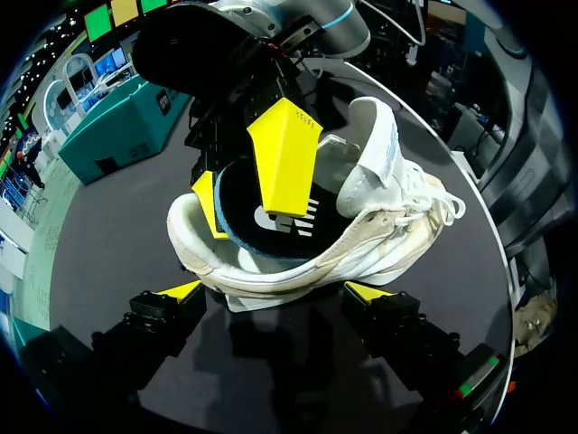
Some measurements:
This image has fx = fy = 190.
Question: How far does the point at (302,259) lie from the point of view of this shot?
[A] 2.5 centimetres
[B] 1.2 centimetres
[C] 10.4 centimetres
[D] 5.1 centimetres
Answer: [C]

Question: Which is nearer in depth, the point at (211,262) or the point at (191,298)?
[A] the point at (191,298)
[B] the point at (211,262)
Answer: [A]

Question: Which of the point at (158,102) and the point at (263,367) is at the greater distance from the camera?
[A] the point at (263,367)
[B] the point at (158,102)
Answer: [B]

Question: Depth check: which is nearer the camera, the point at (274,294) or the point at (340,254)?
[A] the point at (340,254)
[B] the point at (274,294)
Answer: [A]

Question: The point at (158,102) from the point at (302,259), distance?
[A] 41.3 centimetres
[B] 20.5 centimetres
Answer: [A]

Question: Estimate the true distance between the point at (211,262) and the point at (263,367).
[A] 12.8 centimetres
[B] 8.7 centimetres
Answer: [A]

